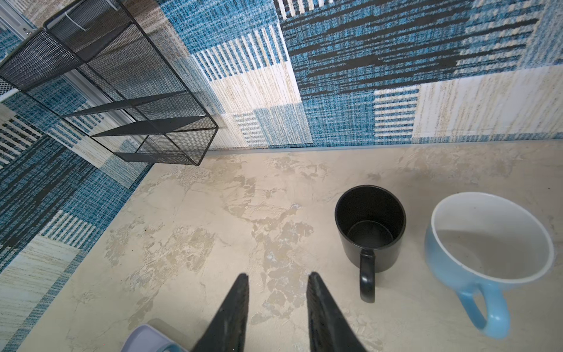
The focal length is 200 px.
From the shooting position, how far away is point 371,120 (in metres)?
0.41

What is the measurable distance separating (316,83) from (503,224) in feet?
1.06

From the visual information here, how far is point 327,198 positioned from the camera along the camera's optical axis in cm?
39.2

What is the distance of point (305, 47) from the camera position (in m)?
0.35

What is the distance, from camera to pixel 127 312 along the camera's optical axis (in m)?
0.41

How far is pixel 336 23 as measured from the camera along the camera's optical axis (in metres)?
0.31

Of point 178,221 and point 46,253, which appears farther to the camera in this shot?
point 46,253

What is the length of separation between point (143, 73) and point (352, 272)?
0.63 m

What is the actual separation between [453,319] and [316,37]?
16.27 inches

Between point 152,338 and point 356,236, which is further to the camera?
point 152,338

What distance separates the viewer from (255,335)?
0.30 meters

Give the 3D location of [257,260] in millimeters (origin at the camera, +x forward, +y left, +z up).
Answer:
(369, 39, -151)

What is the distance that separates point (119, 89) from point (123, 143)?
19.4cm

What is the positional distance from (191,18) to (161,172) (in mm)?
480

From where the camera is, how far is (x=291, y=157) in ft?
1.62

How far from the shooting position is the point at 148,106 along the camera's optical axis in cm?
59.3

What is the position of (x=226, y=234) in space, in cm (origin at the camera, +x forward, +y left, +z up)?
(43.0, 11.2, -12.1)

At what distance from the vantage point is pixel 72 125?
58.8cm

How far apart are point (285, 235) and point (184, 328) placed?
0.23 meters

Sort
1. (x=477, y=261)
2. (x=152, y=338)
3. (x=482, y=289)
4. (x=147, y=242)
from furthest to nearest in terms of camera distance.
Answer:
(x=147, y=242), (x=152, y=338), (x=477, y=261), (x=482, y=289)

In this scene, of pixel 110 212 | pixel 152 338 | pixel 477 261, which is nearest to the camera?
pixel 477 261

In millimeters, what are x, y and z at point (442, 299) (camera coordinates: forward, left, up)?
(250, -208, -148)

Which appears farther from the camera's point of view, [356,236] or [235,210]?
[235,210]
